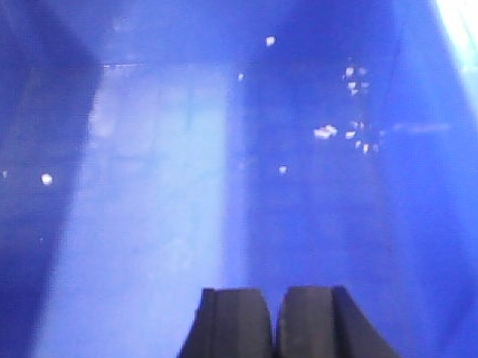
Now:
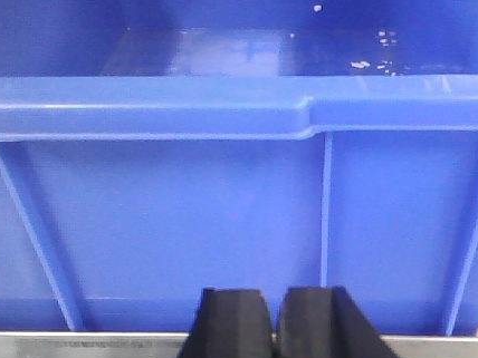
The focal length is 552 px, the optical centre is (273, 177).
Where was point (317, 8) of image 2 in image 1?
[270, 41]
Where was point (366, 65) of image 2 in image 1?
[333, 132]
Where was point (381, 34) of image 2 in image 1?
[349, 72]
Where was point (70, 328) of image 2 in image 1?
out of view
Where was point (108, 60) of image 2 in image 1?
[9, 132]
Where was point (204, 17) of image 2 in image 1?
[129, 53]
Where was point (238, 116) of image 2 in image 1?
out of view
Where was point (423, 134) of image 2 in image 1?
out of view
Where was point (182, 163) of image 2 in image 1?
out of view
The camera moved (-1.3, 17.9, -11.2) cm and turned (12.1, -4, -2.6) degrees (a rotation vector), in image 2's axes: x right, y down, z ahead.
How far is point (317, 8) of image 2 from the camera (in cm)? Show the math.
In image 1: (270, 41)
Lens distortion: small
Corrected for the turn = (270, 41) rotated by (-12.1, 4, 2.6) degrees = (312, 161)
Parallax in y = 161 − 8 = 153 px
Pixels from centre = 161 − 177 = -16 px
Depth = (focal length × move down − pixels from centre × move ahead) ÷ parallax = (552 × 17.9 − (-16) × (-11.2)) ÷ 153 = (9880.8 − 179.2) ÷ 153 = 9701.6 ÷ 153 = 63.4 cm
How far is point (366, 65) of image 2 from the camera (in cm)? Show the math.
In image 1: (333, 132)
Lens distortion: small
Corrected for the turn = (333, 132) rotated by (-12.1, 4, 2.6) degrees = (372, 253)
Parallax in y = 253 − 65 = 188 px
Pixels from centre = 253 − 177 = 76 px
Depth = (focal length × move down − pixels from centre × move ahead) ÷ parallax = (552 × 17.9 − 76 × (-11.2)) ÷ 188 = (9880.8 − (-851.2)) ÷ 188 = 10732 ÷ 188 = 57.1 cm
